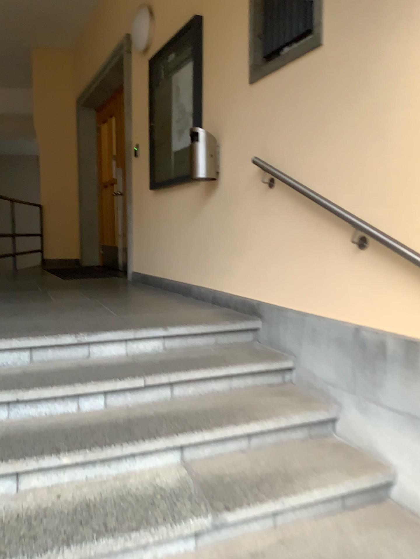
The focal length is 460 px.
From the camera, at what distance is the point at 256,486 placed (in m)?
1.71

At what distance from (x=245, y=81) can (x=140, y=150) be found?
2133 millimetres

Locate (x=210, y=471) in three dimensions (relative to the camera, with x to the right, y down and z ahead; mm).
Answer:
(3, 771, 1797)

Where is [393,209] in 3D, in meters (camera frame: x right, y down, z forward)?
(0.73, -0.25, 1.83)

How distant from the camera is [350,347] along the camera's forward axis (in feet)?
6.58

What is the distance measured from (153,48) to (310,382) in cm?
348

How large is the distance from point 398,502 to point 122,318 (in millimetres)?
1643

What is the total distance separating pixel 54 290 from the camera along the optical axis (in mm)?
3861

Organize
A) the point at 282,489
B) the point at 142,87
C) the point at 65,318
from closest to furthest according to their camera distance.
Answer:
the point at 282,489
the point at 65,318
the point at 142,87

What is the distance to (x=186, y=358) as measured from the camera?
234 centimetres

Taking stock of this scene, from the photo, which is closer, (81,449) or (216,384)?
(81,449)

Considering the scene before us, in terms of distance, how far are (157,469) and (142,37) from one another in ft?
13.8

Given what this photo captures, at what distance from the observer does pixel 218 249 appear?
3.15m

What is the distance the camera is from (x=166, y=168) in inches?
157

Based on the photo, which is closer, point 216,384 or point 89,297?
point 216,384

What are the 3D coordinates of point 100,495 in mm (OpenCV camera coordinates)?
(-383, 786, 1634)

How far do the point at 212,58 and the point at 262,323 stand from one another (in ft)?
6.16

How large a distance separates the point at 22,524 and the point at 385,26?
2221mm

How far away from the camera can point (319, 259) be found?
2236 mm

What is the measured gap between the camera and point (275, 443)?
6.49 feet

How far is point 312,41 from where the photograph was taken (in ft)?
7.33

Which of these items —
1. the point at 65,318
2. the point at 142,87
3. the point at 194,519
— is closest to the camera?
the point at 194,519

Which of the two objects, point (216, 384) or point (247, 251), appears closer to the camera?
point (216, 384)
